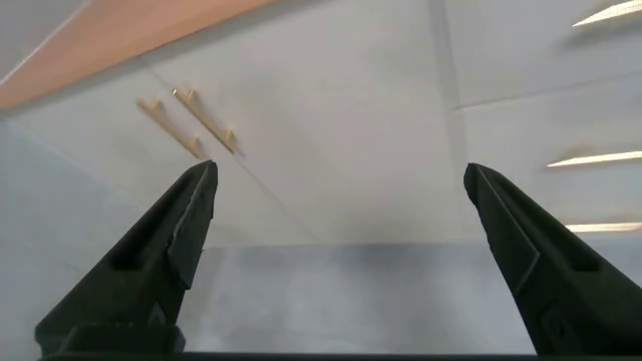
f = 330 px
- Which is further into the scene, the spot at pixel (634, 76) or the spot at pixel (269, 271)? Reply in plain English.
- The spot at pixel (269, 271), it's more distant.
